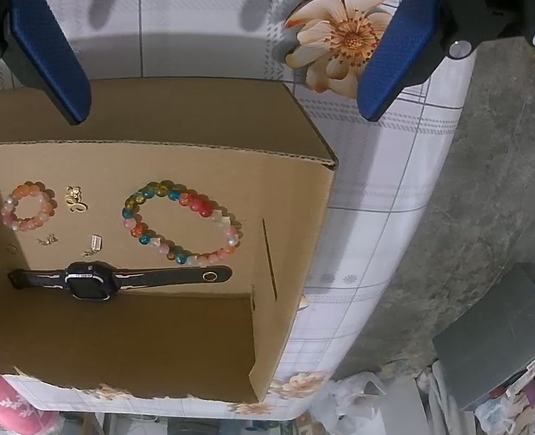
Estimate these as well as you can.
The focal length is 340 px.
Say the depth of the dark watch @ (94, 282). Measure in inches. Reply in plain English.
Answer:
The dark watch @ (94, 282) sits about 10.8 inches away.
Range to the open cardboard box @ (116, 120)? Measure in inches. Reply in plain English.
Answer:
It's 4.7 inches away.
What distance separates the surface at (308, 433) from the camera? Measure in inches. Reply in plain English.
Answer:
The surface at (308, 433) sits about 65.1 inches away.
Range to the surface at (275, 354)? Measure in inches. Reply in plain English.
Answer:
7.8 inches, roughly.
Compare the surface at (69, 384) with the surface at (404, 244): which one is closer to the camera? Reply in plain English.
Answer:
The surface at (69, 384).
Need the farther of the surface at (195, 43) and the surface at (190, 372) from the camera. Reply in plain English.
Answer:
The farther one is the surface at (190, 372).
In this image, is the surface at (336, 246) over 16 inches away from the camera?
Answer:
No
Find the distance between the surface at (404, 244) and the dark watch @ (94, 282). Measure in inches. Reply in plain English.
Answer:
I get 11.8 inches.
